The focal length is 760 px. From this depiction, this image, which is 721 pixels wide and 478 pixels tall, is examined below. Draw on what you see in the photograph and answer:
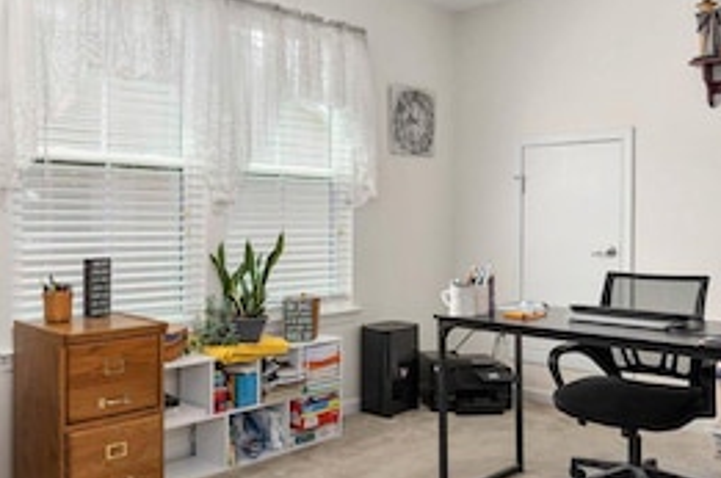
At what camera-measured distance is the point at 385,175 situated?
517cm

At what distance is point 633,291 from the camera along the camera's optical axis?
3267mm

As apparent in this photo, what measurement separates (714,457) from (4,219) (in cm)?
371

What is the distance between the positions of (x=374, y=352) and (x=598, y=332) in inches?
85.3

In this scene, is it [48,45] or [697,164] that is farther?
[697,164]

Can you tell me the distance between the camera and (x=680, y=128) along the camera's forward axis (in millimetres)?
4566

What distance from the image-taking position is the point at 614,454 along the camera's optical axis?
403 centimetres

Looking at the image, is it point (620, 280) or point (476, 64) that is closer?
point (620, 280)

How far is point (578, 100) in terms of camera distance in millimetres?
5015

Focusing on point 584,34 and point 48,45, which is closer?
point 48,45

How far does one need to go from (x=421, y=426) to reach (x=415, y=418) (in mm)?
185

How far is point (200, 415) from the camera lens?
3.72 m

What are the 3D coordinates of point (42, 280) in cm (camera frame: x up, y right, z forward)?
(-19, -144, 349)

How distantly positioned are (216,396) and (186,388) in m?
0.22

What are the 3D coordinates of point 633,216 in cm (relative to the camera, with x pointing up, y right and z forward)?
(13, 171, 476)

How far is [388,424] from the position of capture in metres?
4.64

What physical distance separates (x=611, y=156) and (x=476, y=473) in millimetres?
2278

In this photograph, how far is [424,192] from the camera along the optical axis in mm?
5458

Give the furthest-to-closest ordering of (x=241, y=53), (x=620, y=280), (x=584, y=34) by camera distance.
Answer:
(x=584, y=34) > (x=241, y=53) > (x=620, y=280)

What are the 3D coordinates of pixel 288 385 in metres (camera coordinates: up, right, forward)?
(-0.80, -0.39, 4.13)

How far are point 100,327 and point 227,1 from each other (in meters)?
1.92

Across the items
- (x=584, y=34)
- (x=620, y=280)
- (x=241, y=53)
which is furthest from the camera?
(x=584, y=34)

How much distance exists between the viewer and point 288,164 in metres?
4.55
